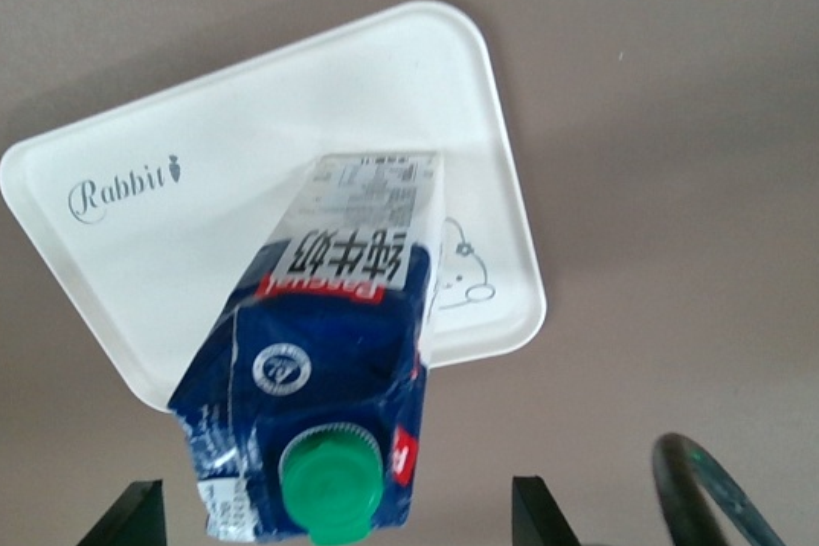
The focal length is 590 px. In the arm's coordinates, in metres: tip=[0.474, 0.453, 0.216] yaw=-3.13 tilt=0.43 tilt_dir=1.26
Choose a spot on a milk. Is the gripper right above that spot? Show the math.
Milk: at (328, 362)
Spot straight below the gripper: (344, 459)
Gap right in the picture: about -0.009 m
Gap up in the picture: about 0.018 m
Picture right, in the arm's axes = (cos(yaw), sin(yaw)) = (cos(-3.13), sin(-3.13)) = (-1.000, -0.012)
Picture up, in the arm's axes = (-sin(yaw), cos(yaw)) = (0.012, -1.000)
Move = gap right * picture right + gap up * picture up = -0.009 * (-1.000, -0.012) + 0.018 * (0.012, -1.000) = (0.009, -0.018) m
New position = tip + move = (0.474, 0.453) + (0.009, -0.018) = (0.483, 0.435) m
Length of the move = sqrt(0.009^2 + (-0.018)^2) = 0.02012 m
Lined up (within 0.02 m)? 0.02012 >= 0.02, so no
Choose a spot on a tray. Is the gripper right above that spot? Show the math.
Tray: at (252, 133)
Spot straight below the gripper: (344, 459)
Gap right in the picture: about -0.087 m
Gap up in the picture: about 0.038 m
Picture right, in the arm's axes = (cos(yaw), sin(yaw)) = (cos(-3.13), sin(-3.13)) = (-1.000, -0.012)
Picture up, in the arm's axes = (-sin(yaw), cos(yaw)) = (0.012, -1.000)
Move = gap right * picture right + gap up * picture up = -0.087 * (-1.000, -0.012) + 0.038 * (0.012, -1.000) = (0.087, -0.037) m
New position = tip + move = (0.474, 0.453) + (0.087, -0.037) = (0.561, 0.416) m
Length of the move = sqrt(0.087^2 + (-0.037)^2) = 0.095 m
Lined up (within 0.02 m)? 0.095 >= 0.02, so no
